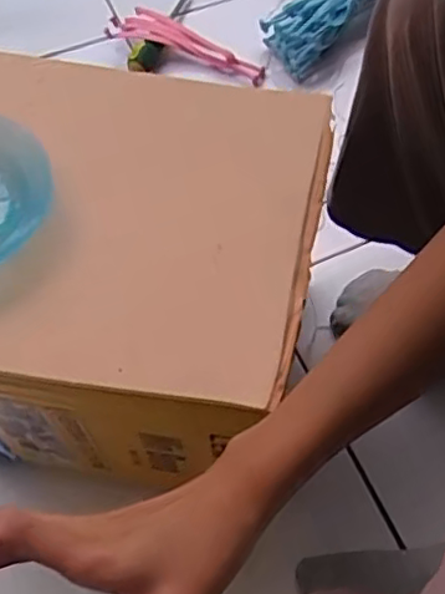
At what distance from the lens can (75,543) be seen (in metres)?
0.306

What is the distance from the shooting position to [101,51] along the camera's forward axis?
0.839 m

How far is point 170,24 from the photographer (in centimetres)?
82.5

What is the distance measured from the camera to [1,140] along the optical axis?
47.2 cm

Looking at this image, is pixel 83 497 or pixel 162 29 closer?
pixel 83 497

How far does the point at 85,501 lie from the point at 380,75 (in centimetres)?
41.3

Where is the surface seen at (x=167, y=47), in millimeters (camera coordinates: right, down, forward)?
(-63, -288, 826)

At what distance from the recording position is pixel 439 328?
1.162 ft

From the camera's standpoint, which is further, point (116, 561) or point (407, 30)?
point (407, 30)

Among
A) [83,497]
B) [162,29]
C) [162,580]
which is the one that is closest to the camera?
[162,580]

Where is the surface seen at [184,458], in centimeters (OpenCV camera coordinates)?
(-2.6, 11.3, 49.7)

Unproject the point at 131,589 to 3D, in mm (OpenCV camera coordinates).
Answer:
(-39, 125, 305)

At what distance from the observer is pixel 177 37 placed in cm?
82.2

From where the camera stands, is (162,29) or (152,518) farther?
(162,29)

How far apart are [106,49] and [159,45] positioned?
65 millimetres

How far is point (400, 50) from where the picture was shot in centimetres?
40.8

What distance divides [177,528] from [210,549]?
0.018 metres

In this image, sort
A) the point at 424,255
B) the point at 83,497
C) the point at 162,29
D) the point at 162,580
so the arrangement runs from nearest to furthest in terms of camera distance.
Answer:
the point at 162,580, the point at 424,255, the point at 83,497, the point at 162,29

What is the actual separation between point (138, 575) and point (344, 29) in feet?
2.235

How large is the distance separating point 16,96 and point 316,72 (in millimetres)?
426

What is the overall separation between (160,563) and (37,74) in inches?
14.08

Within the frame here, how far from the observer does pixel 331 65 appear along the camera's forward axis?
32.46 inches

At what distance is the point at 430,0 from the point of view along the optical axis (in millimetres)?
366
